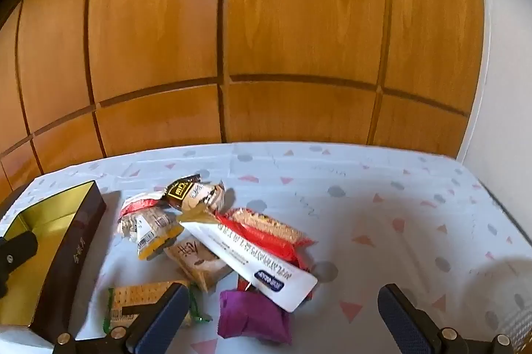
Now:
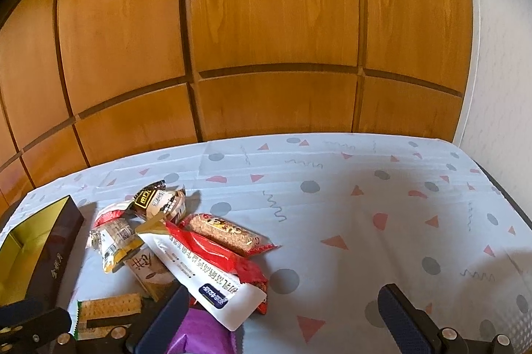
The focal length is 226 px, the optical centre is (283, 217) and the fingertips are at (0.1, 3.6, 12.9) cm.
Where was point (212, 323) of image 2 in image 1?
[269, 305]
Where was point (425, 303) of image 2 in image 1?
[439, 295]
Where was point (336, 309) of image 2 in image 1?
[370, 296]
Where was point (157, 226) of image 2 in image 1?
[202, 216]
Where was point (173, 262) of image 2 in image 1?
[224, 250]
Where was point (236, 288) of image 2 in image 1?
[290, 274]
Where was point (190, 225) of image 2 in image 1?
[233, 218]
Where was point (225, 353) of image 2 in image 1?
[283, 332]
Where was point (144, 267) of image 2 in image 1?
[190, 254]
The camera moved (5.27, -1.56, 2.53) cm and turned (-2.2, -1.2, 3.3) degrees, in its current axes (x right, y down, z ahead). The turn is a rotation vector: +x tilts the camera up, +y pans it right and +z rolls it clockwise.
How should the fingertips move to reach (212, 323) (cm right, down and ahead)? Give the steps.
In image 1: (269, 305)
Lens distortion: too large to triangulate
Depth ≈ 16.3 cm
Right of the camera ≈ -5.8 cm
Down from the camera ≈ 8.7 cm
From the fingertips = (right, down, depth) - fingertips = (-5.8, 8.7, 16.3) - (0.1, 3.6, 12.9) = (-5.9, 5.1, 3.4) cm
Is that point where the fingertips would close? no
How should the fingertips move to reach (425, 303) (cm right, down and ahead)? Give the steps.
In image 1: (439, 295)
Lens distortion: large, but it has little effect on this depth
Without the rotation = (439, 295) rotated by (2.2, 1.2, -3.3) degrees = (448, 277)
Disparity in y = 277 - 303 = -26 px
Pixels from centre = 277 - 217 = 60 px
Depth = (focal length · move down - pixels from centre · move ahead) / disparity = (226 · (-1.56) - 60 · 2.53) / (-26) = (-352.56 - 151.8) / (-26) = -504.36 / (-26) = 19.4 cm
Right of the camera ≈ 15.3 cm
Down from the camera ≈ 9.3 cm
From the fingertips = (right, down, depth) - fingertips = (15.3, 9.3, 19.4) - (0.1, 3.6, 12.9) = (15.2, 5.7, 6.5) cm
Is that point where the fingertips would close? no
